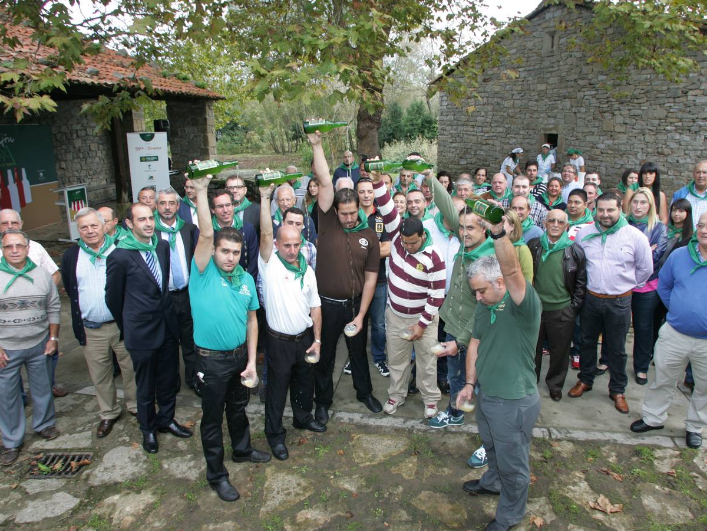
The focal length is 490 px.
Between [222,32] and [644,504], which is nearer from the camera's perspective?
[644,504]

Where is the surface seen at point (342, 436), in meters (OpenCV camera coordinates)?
(-0.09, 1.49, 4.29)

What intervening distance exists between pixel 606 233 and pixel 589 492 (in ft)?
7.54

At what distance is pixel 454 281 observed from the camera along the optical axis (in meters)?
4.24

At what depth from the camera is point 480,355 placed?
316 centimetres

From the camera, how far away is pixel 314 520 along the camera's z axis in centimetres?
338

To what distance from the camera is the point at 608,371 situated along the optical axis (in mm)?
5174

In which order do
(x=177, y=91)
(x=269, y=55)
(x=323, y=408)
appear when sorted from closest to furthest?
(x=323, y=408)
(x=269, y=55)
(x=177, y=91)

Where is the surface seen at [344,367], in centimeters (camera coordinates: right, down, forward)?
(-10, 115, 555)

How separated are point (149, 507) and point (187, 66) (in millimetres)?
12060

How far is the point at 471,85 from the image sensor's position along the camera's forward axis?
8.25 m

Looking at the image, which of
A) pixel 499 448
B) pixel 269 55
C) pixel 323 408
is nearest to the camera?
pixel 499 448

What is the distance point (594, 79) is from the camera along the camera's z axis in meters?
12.5

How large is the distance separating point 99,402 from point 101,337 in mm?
633

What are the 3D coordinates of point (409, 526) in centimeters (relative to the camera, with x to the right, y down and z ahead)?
(38, 175, 330)

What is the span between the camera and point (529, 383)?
3.05 meters

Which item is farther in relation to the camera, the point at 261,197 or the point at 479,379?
the point at 261,197

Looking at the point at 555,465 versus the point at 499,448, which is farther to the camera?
the point at 555,465

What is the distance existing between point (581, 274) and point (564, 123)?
10.4 metres

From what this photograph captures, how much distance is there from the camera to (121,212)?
13874 mm

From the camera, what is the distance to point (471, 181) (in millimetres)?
5815

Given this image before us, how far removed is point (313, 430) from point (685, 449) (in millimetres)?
3132

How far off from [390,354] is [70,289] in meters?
2.87
